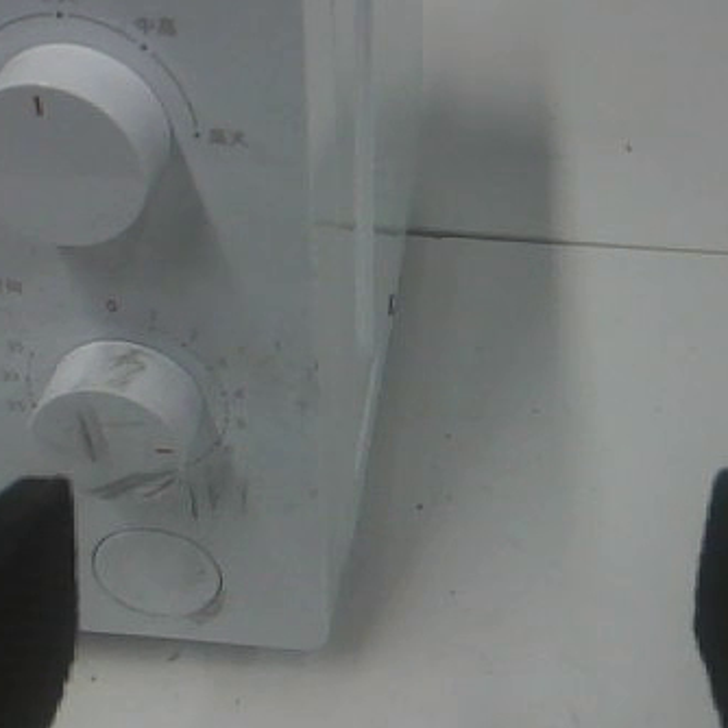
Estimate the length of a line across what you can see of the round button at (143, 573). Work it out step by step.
True size ≈ 3.5 cm
Edge pixels: (94, 573), (221, 573)
Size in the image = 221 − 94 = 127 px
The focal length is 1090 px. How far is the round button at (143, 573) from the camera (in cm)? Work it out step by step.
Depth = focal length × true size ÷ size in the image = 1090 × 3.5 ÷ 127 = 30.0 cm
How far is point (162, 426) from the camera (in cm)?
24.2
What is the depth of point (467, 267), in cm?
50.4
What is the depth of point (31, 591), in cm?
10.4
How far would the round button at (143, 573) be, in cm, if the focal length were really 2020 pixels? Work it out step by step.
Depth = focal length × true size ÷ size in the image = 2020 × 3.5 ÷ 127 = 55.7 cm
